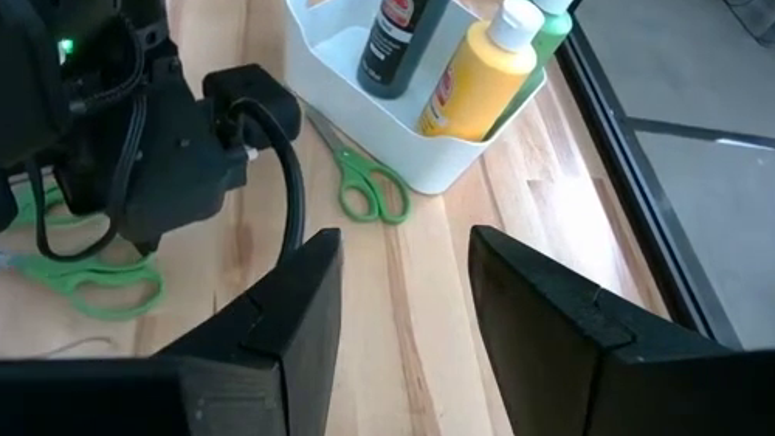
remaining gripper advance to the white bin at (338, 41) ... 402 mm.
the white bin at (338, 41) sideways distance from gripper ... 39 mm left.
